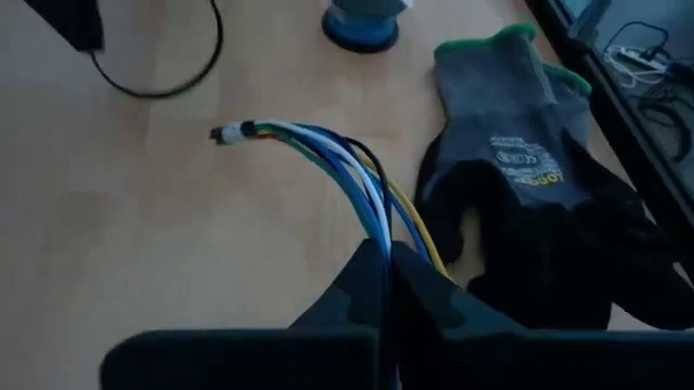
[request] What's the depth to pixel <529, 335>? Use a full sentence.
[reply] The camera is separated from pixel <529, 335> by 3.6 centimetres.
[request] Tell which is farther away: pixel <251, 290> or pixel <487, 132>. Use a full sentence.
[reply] Between pixel <487, 132> and pixel <251, 290>, the one that lies farther from the camera is pixel <487, 132>.
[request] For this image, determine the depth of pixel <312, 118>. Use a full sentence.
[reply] Seen from the camera, pixel <312, 118> lies at a depth of 25.0 centimetres.
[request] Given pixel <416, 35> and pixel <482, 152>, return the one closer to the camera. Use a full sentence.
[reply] Of pixel <482, 152> and pixel <416, 35>, the one nearer the lens is pixel <482, 152>.
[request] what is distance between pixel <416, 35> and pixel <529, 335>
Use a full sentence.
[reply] The distance separating pixel <416, 35> and pixel <529, 335> is roughly 31.8 centimetres.
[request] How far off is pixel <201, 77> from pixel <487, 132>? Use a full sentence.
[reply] Between pixel <487, 132> and pixel <201, 77>, the distance is 20.6 centimetres.
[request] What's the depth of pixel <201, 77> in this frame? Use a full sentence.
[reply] The z-distance from the camera to pixel <201, 77> is 25.4 centimetres.
